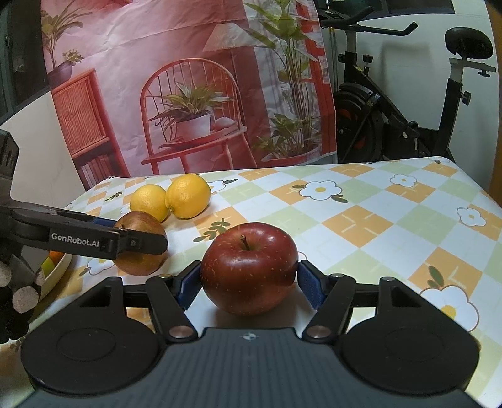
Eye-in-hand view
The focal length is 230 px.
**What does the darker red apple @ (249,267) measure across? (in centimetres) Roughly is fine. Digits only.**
5

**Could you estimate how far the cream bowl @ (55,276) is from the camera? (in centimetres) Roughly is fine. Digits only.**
21

